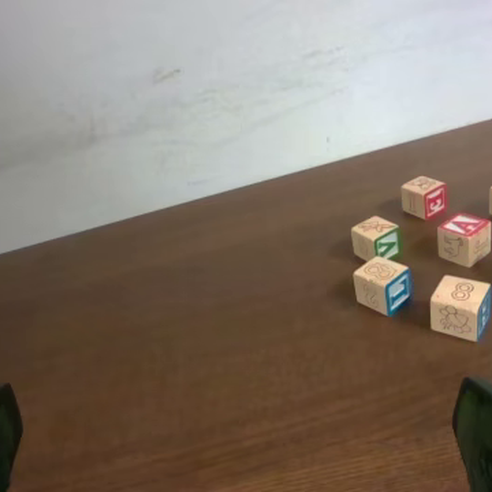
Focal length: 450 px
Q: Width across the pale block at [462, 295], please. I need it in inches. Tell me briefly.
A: Somewhere near 1.5 inches.
